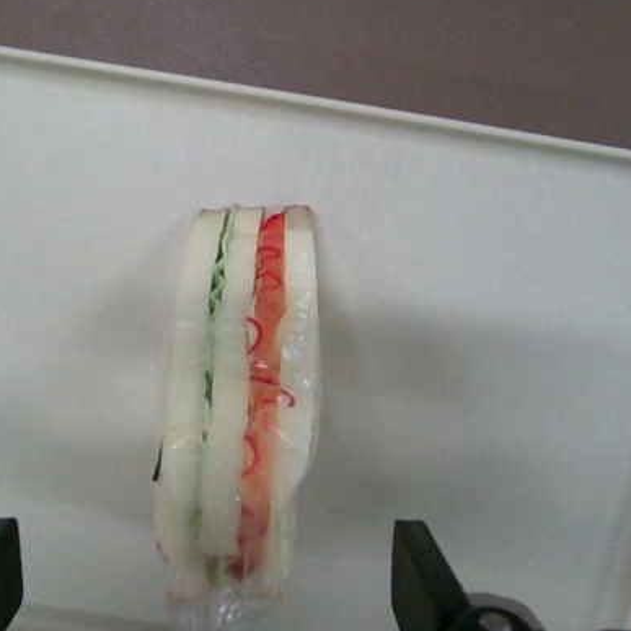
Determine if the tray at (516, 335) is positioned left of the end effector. no
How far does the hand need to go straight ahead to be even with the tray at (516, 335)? 11.3 cm
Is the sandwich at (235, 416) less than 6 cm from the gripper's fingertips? yes
